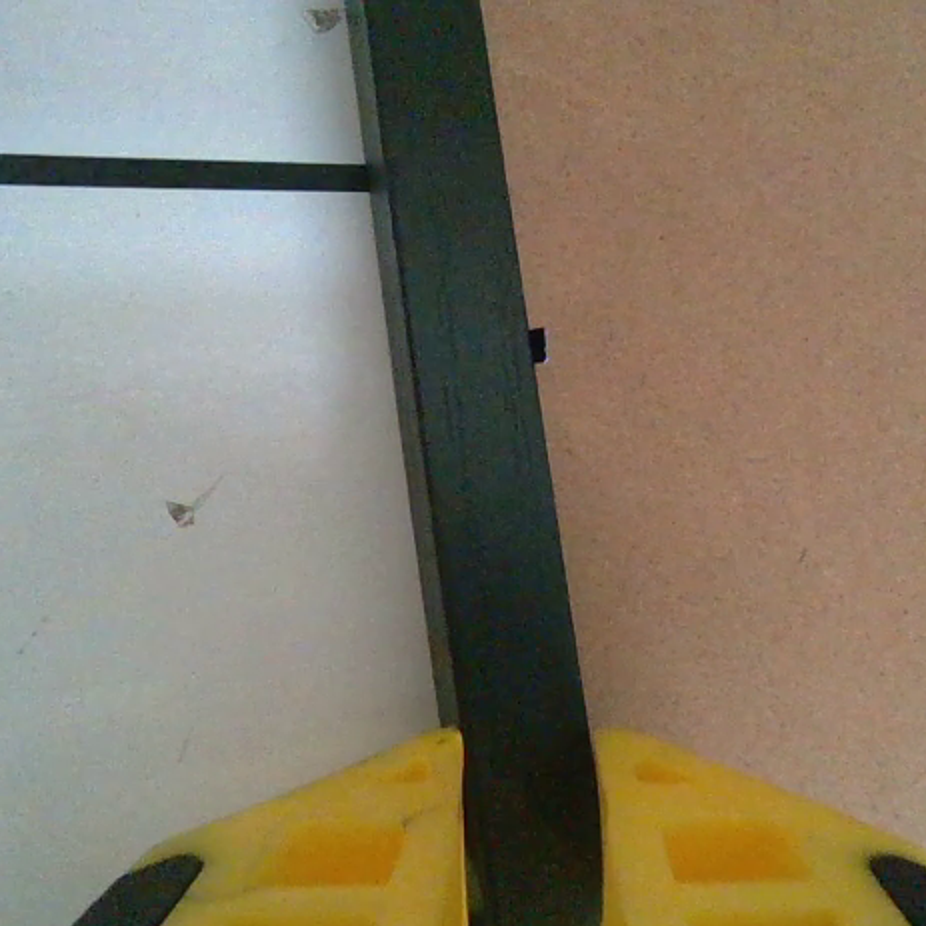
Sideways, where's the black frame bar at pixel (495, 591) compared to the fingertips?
Left by 0.4cm

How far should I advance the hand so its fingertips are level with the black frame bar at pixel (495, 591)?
0.7cm

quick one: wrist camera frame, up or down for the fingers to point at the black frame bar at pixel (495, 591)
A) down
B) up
B) up

